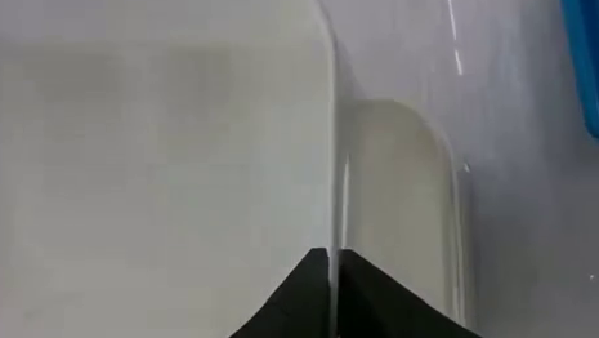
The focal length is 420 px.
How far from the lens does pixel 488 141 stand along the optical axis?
0.799ft

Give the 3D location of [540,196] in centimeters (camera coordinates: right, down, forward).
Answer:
(13.3, 1.6, 23.0)

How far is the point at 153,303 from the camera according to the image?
0.579ft

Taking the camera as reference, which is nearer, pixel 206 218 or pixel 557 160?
pixel 206 218

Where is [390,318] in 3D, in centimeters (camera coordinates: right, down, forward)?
(1.5, 2.5, 6.7)

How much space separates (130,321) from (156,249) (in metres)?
0.033

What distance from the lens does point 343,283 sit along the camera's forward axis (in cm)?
8.8

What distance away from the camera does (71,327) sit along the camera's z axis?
179mm

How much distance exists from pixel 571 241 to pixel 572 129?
0.060 meters

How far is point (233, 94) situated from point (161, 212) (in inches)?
2.39

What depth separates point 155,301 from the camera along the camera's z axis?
0.177m

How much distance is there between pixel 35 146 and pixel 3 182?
23 millimetres

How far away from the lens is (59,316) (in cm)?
18.1

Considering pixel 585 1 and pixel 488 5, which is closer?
pixel 585 1

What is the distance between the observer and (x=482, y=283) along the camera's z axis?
24.4 centimetres

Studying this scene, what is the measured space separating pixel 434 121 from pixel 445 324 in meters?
0.209

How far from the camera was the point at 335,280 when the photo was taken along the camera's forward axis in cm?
9.1

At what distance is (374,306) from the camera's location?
72 mm

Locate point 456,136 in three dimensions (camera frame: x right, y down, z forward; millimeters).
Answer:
(94, -19, 253)

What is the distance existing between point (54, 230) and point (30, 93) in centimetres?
6.2

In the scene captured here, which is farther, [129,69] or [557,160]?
[557,160]
